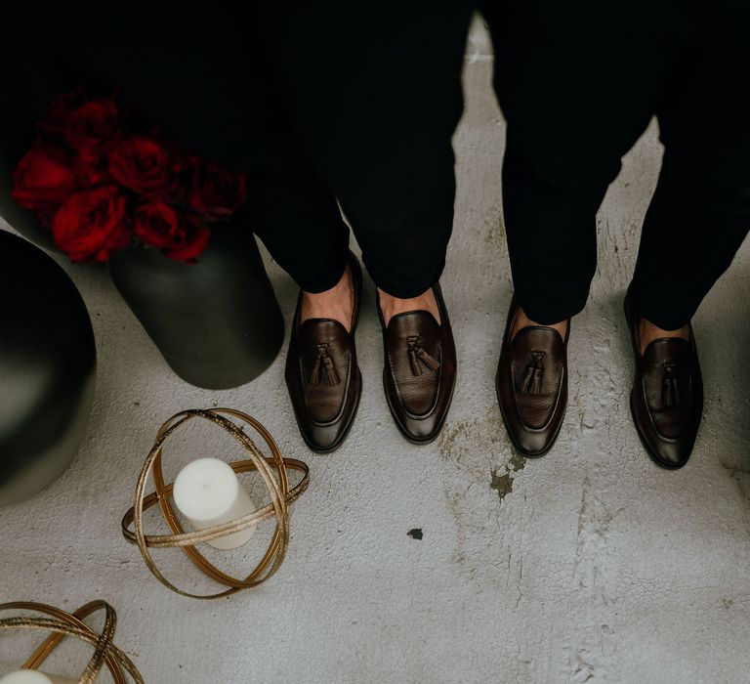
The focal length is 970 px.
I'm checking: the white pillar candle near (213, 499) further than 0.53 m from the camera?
Yes.
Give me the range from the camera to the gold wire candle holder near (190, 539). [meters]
The gold wire candle holder near (190, 539) sits about 1.076 m away.
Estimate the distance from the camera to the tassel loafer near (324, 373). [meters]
Around 1.421 m.
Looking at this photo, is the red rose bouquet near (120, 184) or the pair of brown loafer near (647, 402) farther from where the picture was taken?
The pair of brown loafer is the more distant one.
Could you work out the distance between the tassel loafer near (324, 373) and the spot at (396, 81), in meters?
Around 0.551 m, point to point.
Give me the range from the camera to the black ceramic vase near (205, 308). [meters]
1.302 m.
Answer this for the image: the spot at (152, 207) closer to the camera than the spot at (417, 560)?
Yes.
